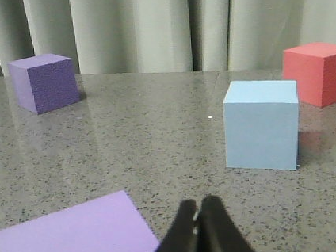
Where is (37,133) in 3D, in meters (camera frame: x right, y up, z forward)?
(-0.145, -0.008, 0.454)

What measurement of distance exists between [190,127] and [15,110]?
0.25 meters

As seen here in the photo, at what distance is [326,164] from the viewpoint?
326mm

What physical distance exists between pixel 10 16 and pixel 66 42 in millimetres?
100

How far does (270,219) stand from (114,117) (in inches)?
10.28

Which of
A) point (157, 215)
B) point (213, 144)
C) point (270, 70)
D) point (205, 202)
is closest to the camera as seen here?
point (205, 202)

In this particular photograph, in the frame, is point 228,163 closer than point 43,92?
Yes

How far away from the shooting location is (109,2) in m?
0.65

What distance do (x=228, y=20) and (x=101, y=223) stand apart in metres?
0.49

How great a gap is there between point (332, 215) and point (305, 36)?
16.09 inches

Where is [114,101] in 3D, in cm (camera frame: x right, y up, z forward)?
(-7.1, 3.2, 52.9)

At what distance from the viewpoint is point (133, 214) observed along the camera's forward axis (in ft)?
0.61

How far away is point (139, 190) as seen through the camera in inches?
12.52

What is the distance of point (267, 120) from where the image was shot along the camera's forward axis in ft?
1.03

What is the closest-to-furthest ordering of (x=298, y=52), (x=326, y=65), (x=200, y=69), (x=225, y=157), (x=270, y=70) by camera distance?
(x=225, y=157), (x=326, y=65), (x=298, y=52), (x=270, y=70), (x=200, y=69)

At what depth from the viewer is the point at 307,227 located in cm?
25.4

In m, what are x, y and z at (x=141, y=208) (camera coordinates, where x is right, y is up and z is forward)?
(-0.020, -0.062, 0.295)

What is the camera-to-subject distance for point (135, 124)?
448 millimetres

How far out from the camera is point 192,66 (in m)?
0.65

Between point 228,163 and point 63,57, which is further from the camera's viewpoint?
point 63,57

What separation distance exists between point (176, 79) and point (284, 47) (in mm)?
182

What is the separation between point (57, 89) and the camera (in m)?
0.52

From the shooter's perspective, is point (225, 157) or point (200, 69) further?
point (200, 69)
